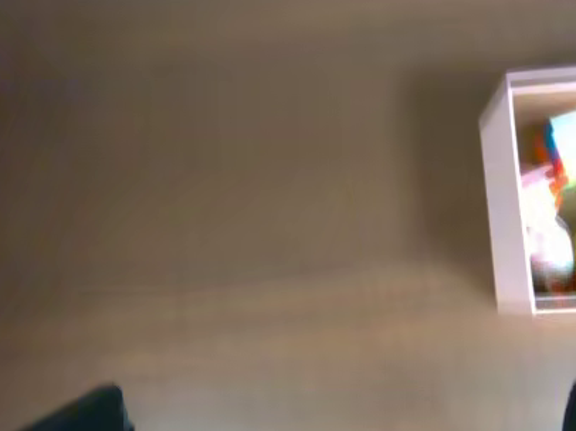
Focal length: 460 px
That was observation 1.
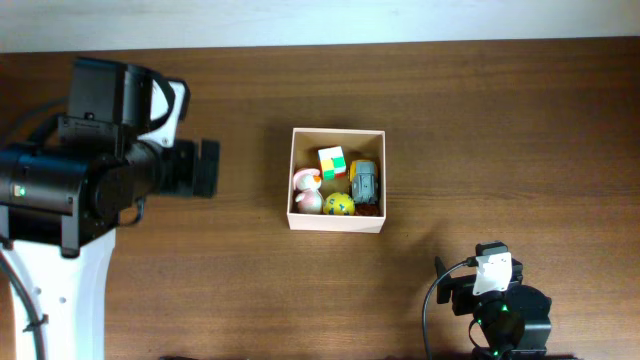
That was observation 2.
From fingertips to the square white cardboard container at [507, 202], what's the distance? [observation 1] Around 0.342 m
